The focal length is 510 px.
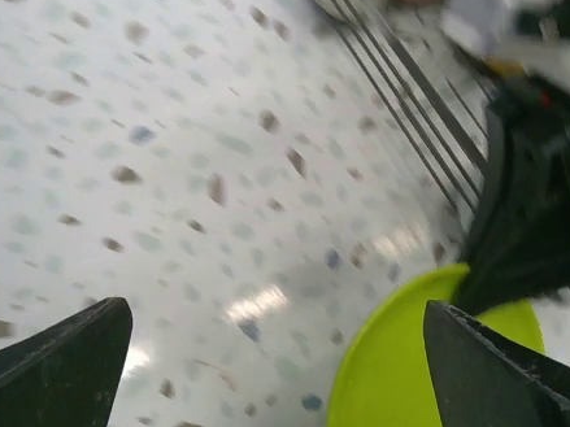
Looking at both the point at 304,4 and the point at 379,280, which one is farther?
the point at 304,4

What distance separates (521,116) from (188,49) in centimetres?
31.8

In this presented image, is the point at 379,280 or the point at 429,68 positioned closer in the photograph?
the point at 379,280

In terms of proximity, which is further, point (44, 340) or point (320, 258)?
point (320, 258)

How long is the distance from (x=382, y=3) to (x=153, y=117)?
26.2cm

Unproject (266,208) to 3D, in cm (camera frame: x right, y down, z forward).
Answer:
(-1.5, -0.4, 42.3)

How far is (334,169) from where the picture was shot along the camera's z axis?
0.445 meters

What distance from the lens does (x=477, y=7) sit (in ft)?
0.639

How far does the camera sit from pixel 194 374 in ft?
1.213

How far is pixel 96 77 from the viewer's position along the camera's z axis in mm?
435

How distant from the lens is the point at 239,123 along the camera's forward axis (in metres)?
0.444

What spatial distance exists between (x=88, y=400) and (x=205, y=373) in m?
0.262

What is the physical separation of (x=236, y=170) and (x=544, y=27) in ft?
0.927

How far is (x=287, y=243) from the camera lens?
1.363 ft

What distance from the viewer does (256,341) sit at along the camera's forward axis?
38.5 centimetres

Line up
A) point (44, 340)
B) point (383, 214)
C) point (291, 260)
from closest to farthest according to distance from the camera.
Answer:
point (44, 340)
point (291, 260)
point (383, 214)

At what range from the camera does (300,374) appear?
0.383m

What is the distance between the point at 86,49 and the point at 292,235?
9.40 inches

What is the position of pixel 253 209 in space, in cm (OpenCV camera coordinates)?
(-2.5, -0.3, 42.0)

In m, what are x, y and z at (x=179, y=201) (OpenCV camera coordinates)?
(-0.084, -0.009, 0.411)

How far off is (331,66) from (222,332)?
0.871 feet

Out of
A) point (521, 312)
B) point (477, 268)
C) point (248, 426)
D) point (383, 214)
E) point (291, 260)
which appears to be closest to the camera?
point (477, 268)

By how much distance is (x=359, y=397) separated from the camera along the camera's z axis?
0.265 meters
